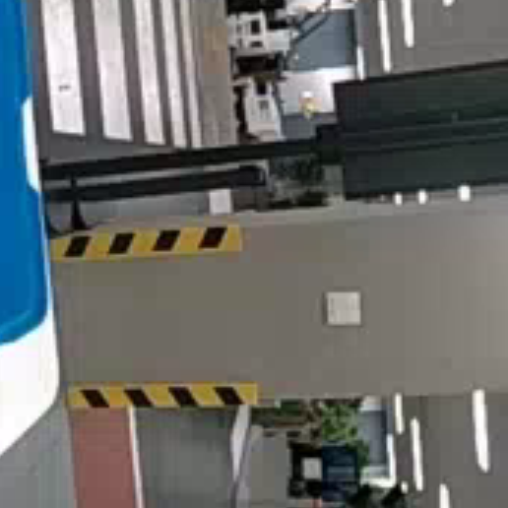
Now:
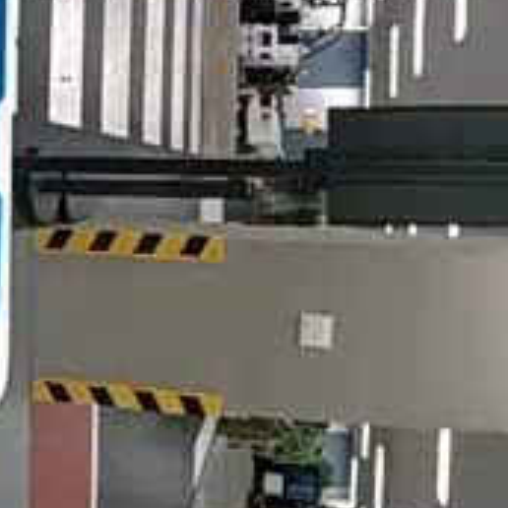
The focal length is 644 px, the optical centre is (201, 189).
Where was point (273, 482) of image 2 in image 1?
[311, 467]
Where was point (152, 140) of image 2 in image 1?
[155, 140]
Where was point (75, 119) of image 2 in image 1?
[78, 127]
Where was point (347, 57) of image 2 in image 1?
[336, 36]
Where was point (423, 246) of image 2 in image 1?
[436, 212]
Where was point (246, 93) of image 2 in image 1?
[241, 83]
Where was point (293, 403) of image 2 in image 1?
[326, 384]
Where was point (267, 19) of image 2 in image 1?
[253, 7]
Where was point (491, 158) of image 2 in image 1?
[502, 113]
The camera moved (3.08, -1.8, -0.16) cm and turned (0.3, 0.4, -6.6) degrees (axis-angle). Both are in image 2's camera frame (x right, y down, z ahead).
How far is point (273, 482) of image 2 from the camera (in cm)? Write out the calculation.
Same point in image 1: (311, 467)
Lens distortion: small
With the camera's turn undone = (311, 467) rotated by (-0.3, -0.4, 6.6) degrees = (274, 481)
Parallax in x = 274 - 273 = 1 px, too small to triangulate
Depth ≈ 851.8 cm
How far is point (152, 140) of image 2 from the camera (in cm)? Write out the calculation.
Same point in image 1: (155, 140)
Lens distortion: small
With the camera's turn undone = (155, 140) rotated by (-0.3, -0.4, 6.6) degrees = (156, 138)
Parallax in x = 156 - 152 = 4 px, too small to triangulate
Depth ≈ 470.3 cm
